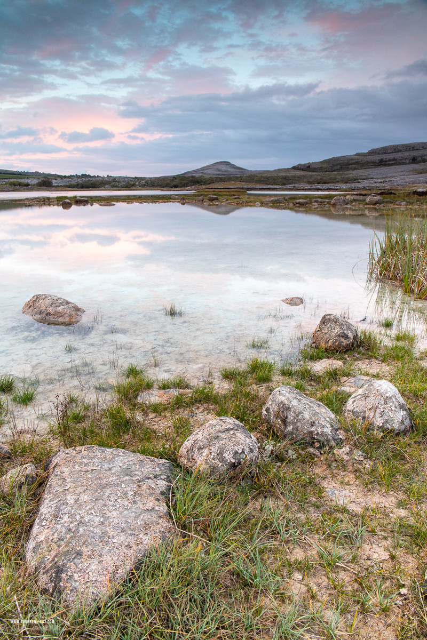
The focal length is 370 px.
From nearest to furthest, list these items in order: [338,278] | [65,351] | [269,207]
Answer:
[65,351], [338,278], [269,207]

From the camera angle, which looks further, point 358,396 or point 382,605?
point 358,396

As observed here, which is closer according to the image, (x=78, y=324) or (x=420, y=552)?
(x=420, y=552)

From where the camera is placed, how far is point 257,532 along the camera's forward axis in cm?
221

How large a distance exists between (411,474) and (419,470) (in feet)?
0.30

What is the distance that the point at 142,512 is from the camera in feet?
7.06

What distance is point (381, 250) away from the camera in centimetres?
952

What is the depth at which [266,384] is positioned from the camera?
4.36 m

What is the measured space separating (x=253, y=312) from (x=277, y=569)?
515 centimetres

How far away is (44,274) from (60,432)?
778 centimetres

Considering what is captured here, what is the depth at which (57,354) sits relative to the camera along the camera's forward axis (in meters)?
5.20

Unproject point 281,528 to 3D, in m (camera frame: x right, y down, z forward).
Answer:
(0.42, 1.30, 2.30)

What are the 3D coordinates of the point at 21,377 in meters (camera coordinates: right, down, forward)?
(-2.34, 0.70, 4.48)

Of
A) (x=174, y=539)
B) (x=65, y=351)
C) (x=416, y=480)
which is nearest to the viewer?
(x=174, y=539)

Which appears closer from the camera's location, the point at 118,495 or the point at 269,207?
the point at 118,495

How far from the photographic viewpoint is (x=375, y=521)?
2.37 meters

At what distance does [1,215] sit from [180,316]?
2443cm

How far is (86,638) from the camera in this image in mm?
1601

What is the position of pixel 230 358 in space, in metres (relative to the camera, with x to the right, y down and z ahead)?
(0.23, 0.53, 5.07)

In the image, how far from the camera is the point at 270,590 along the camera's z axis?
192 centimetres

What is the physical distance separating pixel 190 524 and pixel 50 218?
24.7 m

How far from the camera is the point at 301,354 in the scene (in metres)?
5.21

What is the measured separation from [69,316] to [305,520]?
5.35 m
